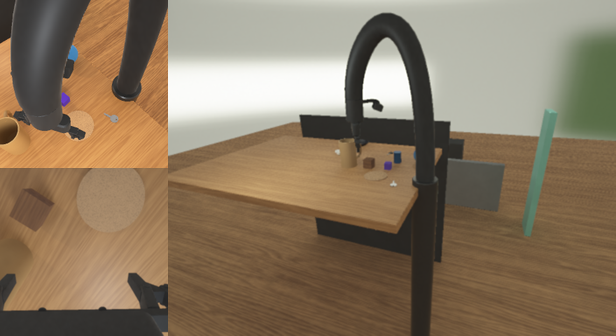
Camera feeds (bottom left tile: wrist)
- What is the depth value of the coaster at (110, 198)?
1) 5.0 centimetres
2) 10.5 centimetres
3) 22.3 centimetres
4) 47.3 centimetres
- 3
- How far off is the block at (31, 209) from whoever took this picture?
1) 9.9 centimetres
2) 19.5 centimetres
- 2
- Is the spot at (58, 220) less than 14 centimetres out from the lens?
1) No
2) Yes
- 1
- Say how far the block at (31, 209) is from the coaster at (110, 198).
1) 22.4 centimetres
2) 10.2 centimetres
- 2
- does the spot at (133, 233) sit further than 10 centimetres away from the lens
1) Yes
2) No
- 1
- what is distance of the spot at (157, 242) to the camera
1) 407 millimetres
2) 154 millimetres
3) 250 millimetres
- 3
